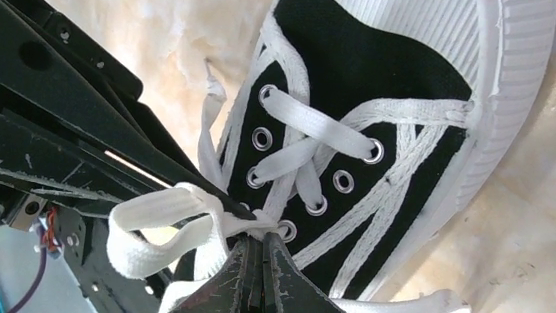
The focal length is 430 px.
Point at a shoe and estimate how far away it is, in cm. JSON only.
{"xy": [388, 93], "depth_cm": 13.7}
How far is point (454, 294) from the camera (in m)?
0.177
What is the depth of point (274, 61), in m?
0.156
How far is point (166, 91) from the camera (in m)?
0.291
